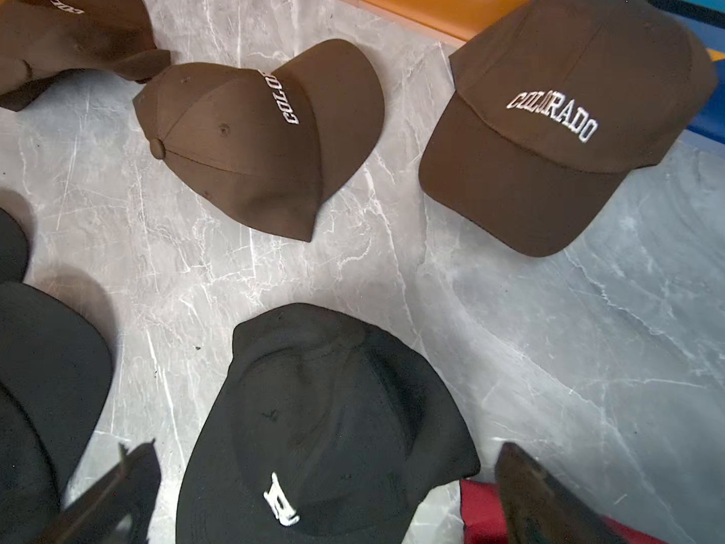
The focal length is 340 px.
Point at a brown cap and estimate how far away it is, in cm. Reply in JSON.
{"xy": [584, 81], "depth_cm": 25.9}
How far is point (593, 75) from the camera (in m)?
0.256
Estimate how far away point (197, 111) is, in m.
0.277
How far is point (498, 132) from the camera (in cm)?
30.3
